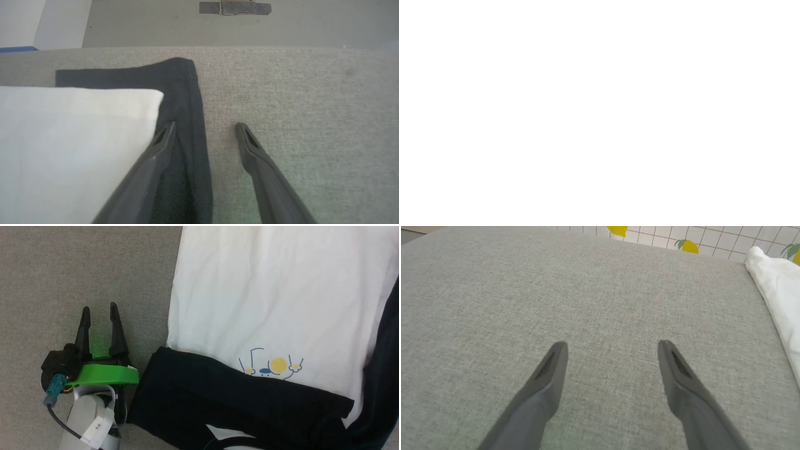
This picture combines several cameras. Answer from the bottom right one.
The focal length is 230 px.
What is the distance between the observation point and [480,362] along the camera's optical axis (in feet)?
0.482

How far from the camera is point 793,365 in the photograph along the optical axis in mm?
147

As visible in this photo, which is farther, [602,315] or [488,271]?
[488,271]

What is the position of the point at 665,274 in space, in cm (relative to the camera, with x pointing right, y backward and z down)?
(6.5, -23.2, -6.5)

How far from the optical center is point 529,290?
8.03 inches

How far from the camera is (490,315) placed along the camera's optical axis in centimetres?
17.8

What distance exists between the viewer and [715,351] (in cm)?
15.6

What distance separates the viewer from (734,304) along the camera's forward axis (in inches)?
7.74

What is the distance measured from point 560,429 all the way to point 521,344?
6.7cm

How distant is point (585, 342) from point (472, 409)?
0.251ft

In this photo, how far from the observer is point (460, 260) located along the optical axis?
0.245 metres

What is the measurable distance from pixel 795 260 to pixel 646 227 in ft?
1.530

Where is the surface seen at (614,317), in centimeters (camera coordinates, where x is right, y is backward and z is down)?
(1.0, -18.0, -1.6)

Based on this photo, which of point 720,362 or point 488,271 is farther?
point 488,271

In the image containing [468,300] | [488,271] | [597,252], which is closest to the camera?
[468,300]

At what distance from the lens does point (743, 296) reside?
20.6 centimetres

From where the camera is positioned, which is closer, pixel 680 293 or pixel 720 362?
pixel 720 362

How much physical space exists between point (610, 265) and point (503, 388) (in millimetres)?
166

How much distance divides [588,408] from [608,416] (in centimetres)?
1.1

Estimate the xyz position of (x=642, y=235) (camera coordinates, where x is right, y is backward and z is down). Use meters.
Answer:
(0.139, -0.769, -0.344)

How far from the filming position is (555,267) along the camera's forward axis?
0.780 ft

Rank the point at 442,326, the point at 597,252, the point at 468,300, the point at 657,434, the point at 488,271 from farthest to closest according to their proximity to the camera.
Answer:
the point at 597,252
the point at 488,271
the point at 468,300
the point at 442,326
the point at 657,434

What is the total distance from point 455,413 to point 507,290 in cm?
11.5
